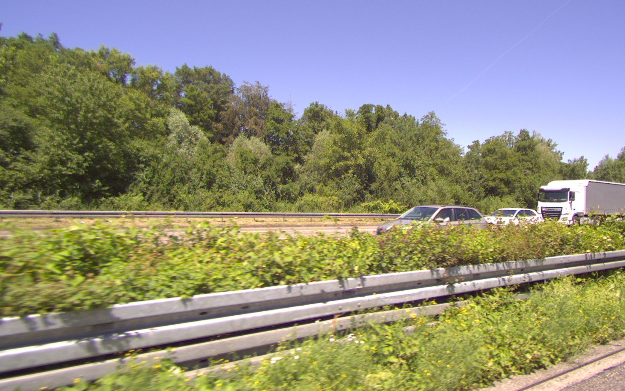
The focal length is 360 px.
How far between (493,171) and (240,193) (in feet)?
113

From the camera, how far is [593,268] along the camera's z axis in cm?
658

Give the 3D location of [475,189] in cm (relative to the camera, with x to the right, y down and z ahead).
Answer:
(1669, -63, 3649)

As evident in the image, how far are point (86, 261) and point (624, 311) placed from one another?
6.43m

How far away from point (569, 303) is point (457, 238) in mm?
1665

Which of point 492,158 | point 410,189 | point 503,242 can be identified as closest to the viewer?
point 503,242

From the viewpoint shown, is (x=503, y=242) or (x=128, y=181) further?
(x=128, y=181)

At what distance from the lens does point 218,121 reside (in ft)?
211

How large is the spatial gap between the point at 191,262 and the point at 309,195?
2497cm

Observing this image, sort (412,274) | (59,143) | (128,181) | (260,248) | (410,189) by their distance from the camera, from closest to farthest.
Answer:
(260,248)
(412,274)
(59,143)
(128,181)
(410,189)

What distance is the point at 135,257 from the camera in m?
3.48

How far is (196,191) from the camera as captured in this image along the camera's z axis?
24.4 m

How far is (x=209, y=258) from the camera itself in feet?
11.0

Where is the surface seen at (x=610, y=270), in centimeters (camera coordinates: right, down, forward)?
(554, 133, 648)

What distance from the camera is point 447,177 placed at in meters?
39.7

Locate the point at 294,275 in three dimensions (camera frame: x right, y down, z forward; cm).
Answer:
(-16, 69, 324)

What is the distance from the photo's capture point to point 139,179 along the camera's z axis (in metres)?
23.4

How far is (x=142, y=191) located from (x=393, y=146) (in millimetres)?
22146

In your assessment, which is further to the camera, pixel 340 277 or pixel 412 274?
pixel 412 274

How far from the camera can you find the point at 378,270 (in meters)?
3.65

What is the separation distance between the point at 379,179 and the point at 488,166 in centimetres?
2335

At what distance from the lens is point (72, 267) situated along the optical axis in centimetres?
322

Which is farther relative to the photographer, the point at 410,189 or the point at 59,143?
the point at 410,189
